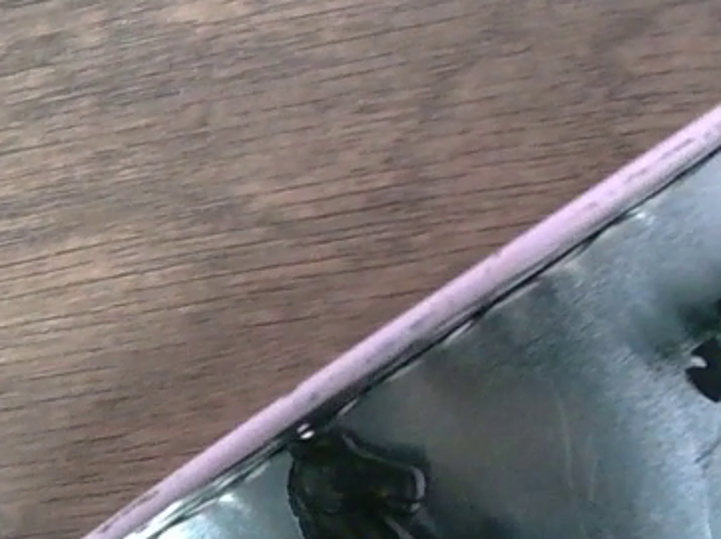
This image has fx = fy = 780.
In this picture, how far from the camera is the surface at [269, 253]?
Measured from the camera, the surface at [269, 253] is 110 millimetres away.
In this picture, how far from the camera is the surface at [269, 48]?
Measured from the camera, the surface at [269, 48] is 112 millimetres away.
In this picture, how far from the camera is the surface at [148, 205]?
Measured from the camera, the surface at [148, 205] is 113 millimetres away.
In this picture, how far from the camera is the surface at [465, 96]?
Measured from the camera, the surface at [465, 96] is 108 millimetres away.
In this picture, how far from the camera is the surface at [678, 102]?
Measured from the camera, the surface at [678, 102] is 103 millimetres away.
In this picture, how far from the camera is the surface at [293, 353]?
Measured from the camera, the surface at [293, 353] is 108 millimetres away.
